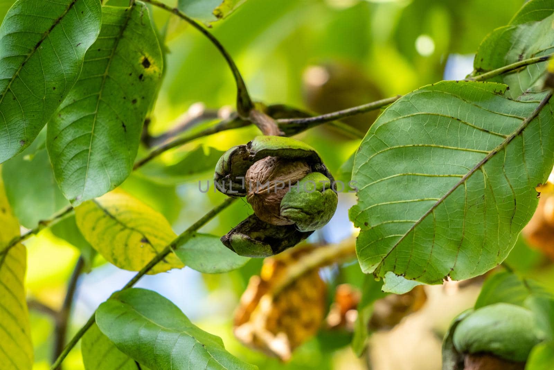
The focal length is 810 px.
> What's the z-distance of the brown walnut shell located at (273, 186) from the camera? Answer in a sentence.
The brown walnut shell located at (273, 186) sits about 40.1 cm away.
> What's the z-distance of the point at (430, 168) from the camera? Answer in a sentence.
The point at (430, 168) sits about 42.5 cm away.
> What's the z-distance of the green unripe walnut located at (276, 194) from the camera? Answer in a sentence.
The green unripe walnut located at (276, 194) sits about 40.0 cm away.
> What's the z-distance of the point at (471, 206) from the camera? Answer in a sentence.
The point at (471, 206) sits about 42.5 cm away.
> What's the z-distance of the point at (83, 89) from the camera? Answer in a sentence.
The point at (83, 89) sits about 48.4 cm away.
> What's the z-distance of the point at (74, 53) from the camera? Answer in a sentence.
The point at (74, 53) sits about 44.6 cm away.
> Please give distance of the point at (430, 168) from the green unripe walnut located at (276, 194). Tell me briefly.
About 8.6 cm.
